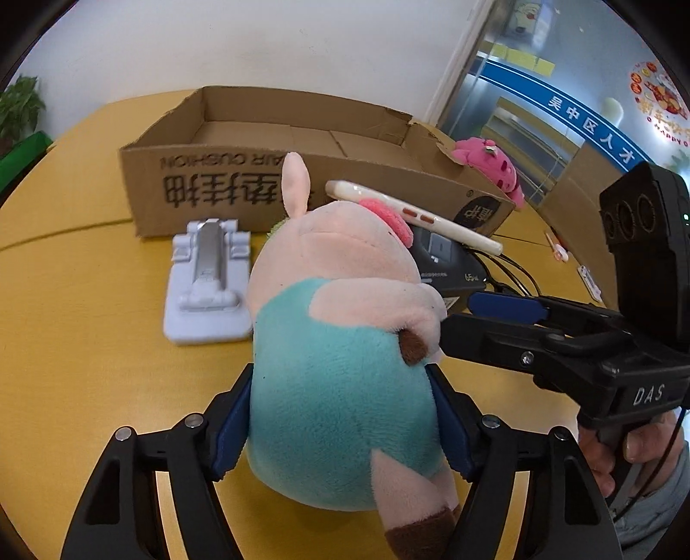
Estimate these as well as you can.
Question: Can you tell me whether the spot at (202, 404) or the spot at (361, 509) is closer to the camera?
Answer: spot at (361, 509)

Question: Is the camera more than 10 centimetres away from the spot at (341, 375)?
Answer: nope

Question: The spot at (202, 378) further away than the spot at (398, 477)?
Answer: yep

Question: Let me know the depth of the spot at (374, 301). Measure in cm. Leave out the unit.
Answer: 9.0

